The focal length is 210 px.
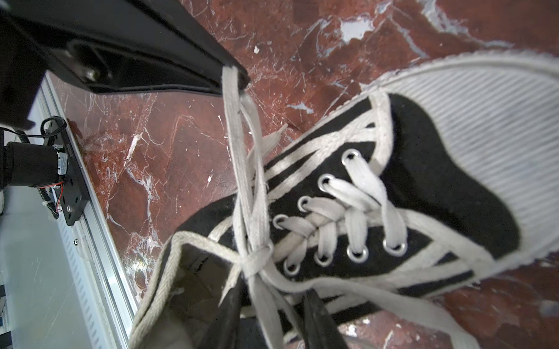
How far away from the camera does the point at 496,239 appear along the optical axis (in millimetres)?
81

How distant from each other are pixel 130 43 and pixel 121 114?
10.42 inches

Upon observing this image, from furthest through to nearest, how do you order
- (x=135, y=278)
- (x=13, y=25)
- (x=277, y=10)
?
(x=135, y=278)
(x=277, y=10)
(x=13, y=25)

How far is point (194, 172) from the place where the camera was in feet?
0.688

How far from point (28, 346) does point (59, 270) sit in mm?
236

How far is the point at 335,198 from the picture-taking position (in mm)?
99

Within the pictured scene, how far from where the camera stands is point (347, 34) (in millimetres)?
147

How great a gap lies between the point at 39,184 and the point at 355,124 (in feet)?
1.524

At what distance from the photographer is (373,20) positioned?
0.140 meters

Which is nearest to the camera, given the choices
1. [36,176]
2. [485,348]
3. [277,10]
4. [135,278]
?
[485,348]

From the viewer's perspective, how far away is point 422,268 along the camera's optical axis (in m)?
0.086

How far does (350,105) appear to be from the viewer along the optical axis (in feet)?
0.359

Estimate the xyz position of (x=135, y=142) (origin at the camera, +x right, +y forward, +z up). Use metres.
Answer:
(-0.183, 0.262, 0.038)

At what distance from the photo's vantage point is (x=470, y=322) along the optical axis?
4.45 inches

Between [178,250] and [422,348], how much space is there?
0.143m

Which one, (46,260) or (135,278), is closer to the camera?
(135,278)

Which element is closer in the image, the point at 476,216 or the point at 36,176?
the point at 476,216

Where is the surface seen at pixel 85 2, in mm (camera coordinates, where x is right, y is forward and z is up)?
(-60, 63, 50)

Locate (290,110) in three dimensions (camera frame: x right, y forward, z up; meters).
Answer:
(0.008, 0.164, 0.046)

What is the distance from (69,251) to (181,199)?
0.290m

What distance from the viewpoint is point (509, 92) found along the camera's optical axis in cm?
8.1

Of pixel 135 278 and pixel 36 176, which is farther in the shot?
pixel 36 176

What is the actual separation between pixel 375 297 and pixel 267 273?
4.6cm
